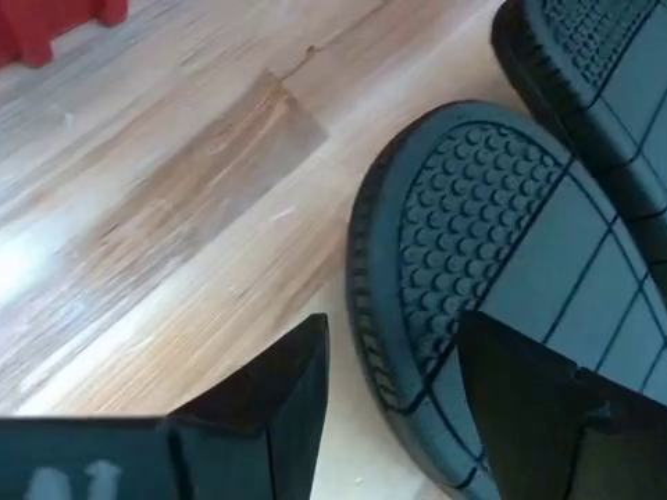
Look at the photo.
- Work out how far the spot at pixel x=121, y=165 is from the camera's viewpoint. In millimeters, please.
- 167 millimeters
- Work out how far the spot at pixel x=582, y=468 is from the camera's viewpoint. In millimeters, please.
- 56 millimeters
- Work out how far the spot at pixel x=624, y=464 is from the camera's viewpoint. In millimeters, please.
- 49 millimeters
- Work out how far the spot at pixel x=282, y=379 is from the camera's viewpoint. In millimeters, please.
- 71 millimeters
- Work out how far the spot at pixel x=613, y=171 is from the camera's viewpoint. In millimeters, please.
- 150 millimeters
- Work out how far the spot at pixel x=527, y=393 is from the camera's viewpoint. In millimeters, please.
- 70 millimeters
